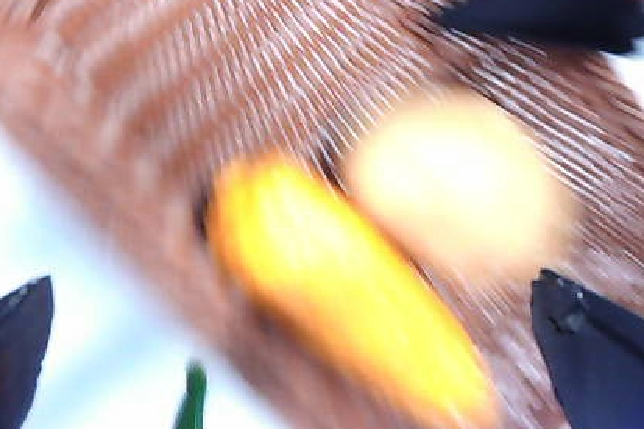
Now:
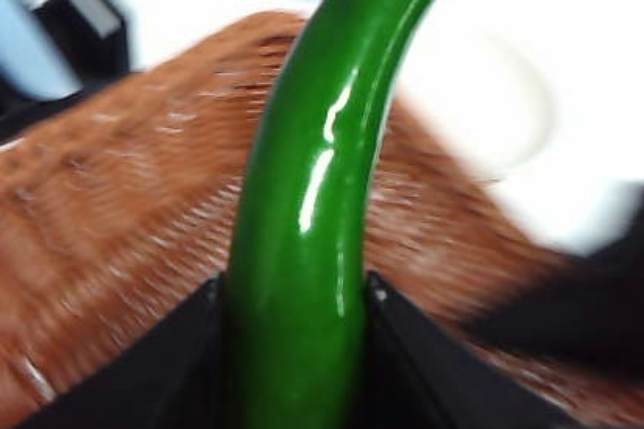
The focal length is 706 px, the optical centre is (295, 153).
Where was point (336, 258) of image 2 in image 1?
moved
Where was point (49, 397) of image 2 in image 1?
[71, 84]
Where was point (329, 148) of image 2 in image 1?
moved
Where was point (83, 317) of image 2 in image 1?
[89, 12]
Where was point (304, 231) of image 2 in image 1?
moved
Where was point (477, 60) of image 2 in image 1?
out of view
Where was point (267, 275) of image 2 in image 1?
moved
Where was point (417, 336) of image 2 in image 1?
on the gripper
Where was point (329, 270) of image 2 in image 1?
moved
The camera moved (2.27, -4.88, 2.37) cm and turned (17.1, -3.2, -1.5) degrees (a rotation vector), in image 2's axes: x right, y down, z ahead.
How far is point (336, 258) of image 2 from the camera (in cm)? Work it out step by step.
Match in image 1: it moved, so can't triangulate
Depth by eye ≈ 10.6 cm
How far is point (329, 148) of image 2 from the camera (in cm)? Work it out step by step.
Match in image 1: it moved, so can't triangulate
Depth by eye ≈ 11.0 cm
